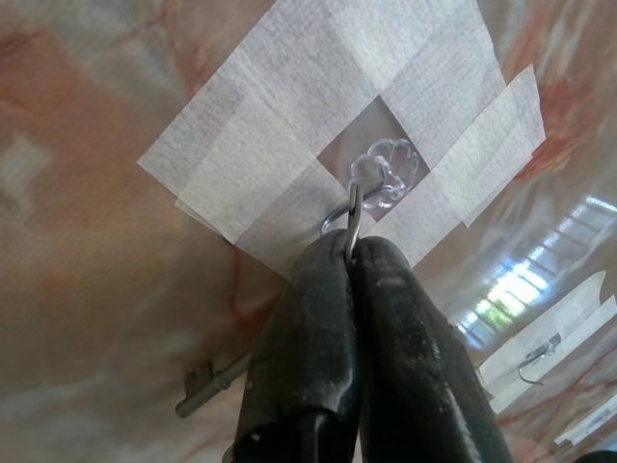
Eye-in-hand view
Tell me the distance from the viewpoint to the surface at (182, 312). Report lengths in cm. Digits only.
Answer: 10.5
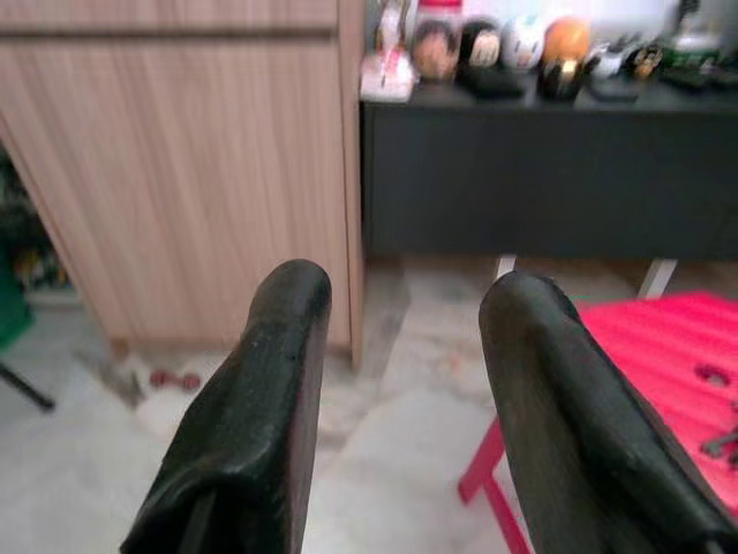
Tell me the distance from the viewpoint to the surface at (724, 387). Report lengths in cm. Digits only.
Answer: 47.9
